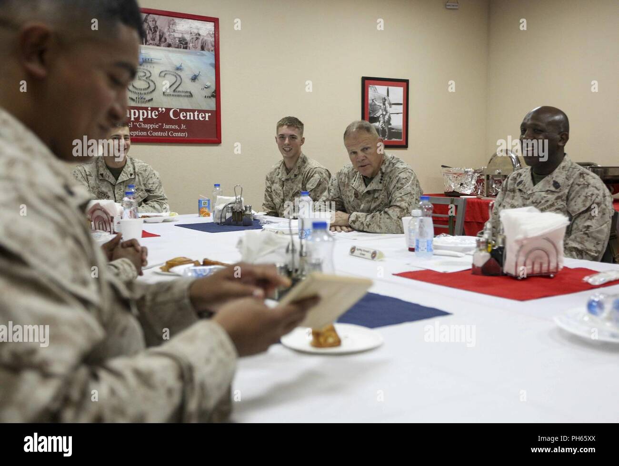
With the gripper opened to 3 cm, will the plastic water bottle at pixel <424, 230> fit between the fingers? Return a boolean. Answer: False
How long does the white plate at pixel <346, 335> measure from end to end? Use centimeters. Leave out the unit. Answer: 22
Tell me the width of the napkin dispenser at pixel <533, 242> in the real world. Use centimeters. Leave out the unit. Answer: 17
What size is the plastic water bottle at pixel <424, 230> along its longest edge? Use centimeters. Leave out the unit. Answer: 21
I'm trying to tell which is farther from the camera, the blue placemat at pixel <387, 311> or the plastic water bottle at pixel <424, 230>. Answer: plastic water bottle
